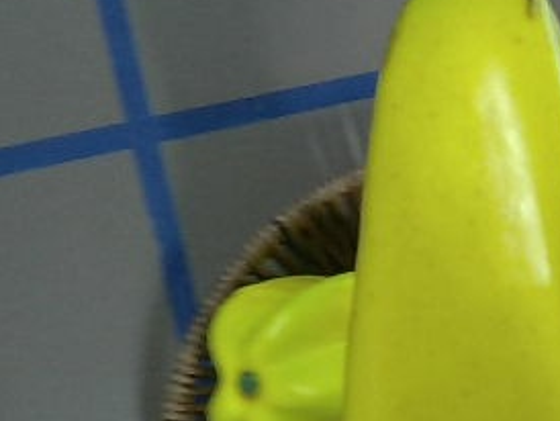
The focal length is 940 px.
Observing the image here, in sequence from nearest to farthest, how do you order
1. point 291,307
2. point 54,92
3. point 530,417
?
1. point 530,417
2. point 291,307
3. point 54,92

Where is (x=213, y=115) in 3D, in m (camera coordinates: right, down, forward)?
(-0.025, -0.037, 0.365)

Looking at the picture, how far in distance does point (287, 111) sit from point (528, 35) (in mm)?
239

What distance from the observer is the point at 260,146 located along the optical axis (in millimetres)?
368

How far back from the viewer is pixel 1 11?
13.95 inches

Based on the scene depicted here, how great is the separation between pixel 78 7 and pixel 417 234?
258 mm

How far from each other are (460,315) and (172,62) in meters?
0.254

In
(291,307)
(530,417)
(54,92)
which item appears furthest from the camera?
(54,92)

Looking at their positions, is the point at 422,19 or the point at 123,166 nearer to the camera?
the point at 422,19

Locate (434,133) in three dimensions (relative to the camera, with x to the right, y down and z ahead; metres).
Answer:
(0.021, -0.011, 0.130)

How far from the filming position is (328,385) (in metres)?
0.283

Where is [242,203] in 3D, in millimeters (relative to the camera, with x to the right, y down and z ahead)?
(-14, -3, 368)

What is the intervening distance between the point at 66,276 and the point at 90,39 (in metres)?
0.088

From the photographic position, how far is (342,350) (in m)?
0.289

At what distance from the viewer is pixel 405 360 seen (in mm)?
131

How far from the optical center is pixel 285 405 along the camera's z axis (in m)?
0.282

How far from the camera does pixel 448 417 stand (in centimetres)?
12.8

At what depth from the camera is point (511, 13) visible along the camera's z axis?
0.437 feet

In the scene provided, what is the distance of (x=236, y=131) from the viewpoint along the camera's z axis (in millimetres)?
366

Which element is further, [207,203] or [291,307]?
[207,203]

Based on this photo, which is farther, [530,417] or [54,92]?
[54,92]

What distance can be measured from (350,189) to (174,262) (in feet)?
0.245
